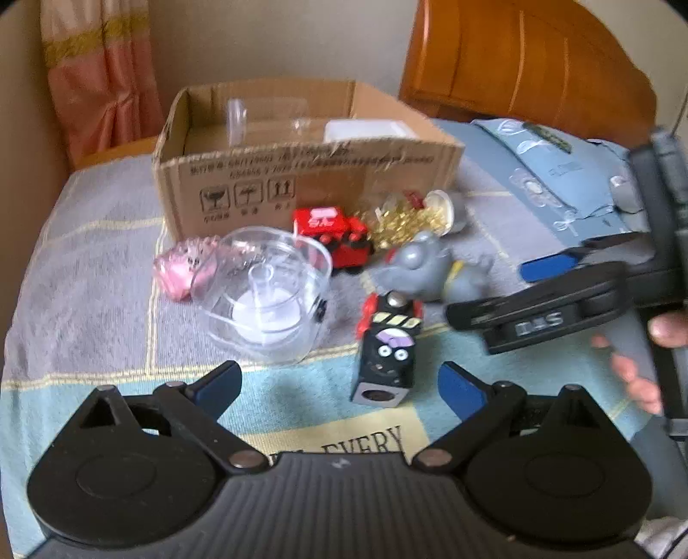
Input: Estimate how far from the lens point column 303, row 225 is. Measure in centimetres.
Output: 22.2
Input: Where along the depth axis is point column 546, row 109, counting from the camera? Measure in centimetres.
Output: 82.8
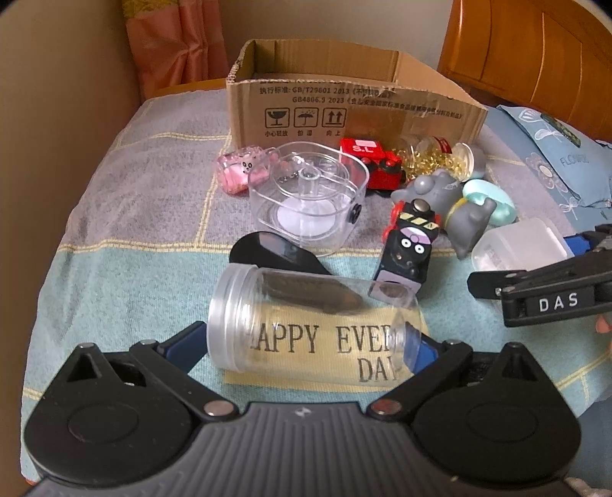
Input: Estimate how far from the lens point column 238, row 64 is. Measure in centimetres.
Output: 21.9
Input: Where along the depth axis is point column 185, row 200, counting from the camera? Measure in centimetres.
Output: 21.6
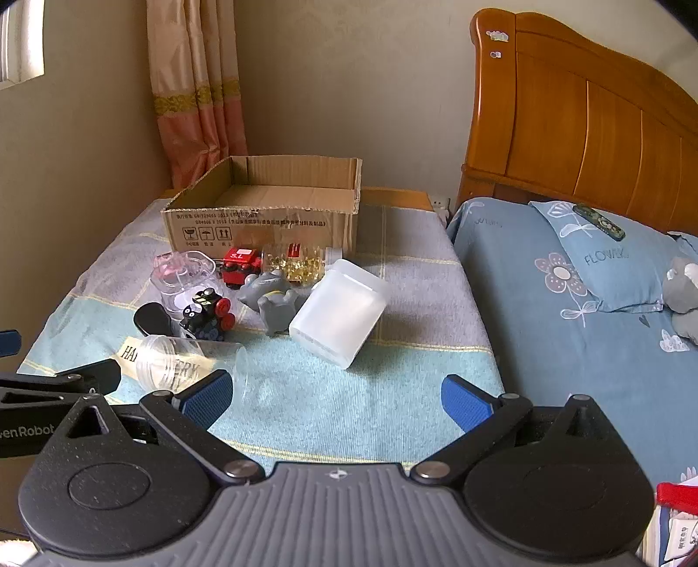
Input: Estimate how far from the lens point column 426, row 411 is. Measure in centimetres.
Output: 26.2
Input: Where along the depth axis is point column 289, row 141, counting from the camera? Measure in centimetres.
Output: 103.1
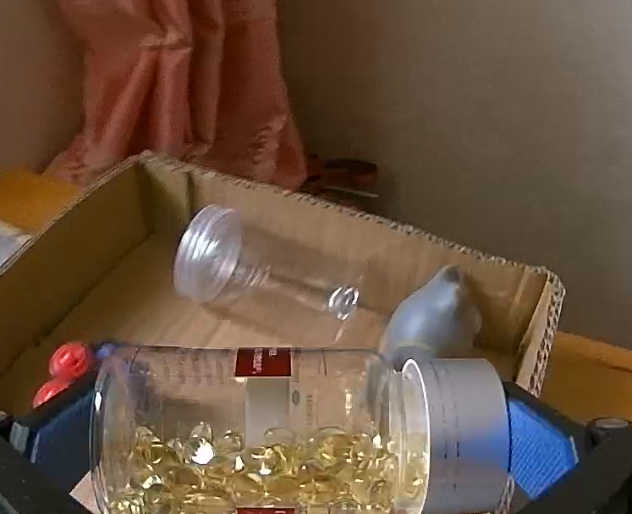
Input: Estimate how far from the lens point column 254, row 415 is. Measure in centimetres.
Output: 11.7
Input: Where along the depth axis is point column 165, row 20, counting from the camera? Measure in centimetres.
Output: 59.4
